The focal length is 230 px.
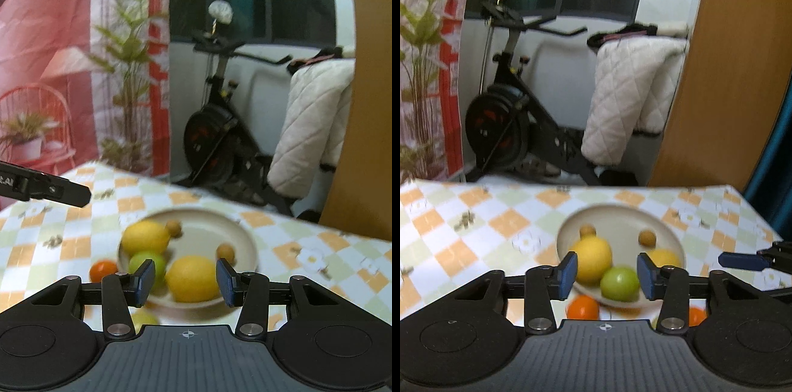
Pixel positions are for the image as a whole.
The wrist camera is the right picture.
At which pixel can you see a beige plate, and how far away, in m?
(620, 217), 0.388 m

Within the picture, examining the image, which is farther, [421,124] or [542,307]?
[421,124]

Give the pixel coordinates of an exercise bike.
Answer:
[505, 127]

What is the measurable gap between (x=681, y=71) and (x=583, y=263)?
22.34 inches

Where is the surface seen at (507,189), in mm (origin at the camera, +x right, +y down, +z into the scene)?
(-175, -13, 427)

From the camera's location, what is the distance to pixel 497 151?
46.85 inches

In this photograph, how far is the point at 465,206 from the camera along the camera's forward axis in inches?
14.43

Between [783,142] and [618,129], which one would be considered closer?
[783,142]

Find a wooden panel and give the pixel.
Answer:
(726,96)

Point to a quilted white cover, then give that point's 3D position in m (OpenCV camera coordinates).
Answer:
(632, 99), at (0.118, -0.318, 0.691)

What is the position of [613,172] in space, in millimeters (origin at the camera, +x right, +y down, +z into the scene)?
(105, -144, 1370)

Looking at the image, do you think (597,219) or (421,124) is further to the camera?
(421,124)

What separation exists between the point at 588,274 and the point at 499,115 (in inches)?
42.03

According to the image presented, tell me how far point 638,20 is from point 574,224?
1115 millimetres

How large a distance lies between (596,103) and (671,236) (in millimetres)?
585

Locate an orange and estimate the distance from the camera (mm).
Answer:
[583,307], 223 mm

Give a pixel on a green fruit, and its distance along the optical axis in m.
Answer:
(620, 284), 0.245 m

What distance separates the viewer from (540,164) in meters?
1.376

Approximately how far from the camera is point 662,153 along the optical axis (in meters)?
0.648

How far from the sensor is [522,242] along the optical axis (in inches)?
12.78

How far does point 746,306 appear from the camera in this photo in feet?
0.186

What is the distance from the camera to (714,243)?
38.3cm

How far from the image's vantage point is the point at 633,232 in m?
0.370
